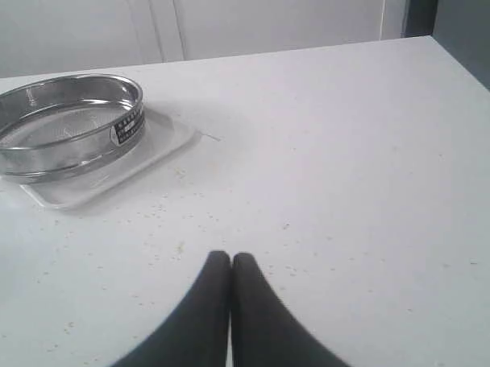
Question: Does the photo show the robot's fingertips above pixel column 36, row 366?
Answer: yes

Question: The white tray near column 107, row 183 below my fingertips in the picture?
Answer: no

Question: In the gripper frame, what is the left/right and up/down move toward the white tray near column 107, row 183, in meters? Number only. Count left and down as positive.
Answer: 0.130, 0.084

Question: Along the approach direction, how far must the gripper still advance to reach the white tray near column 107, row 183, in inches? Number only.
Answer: 11.8

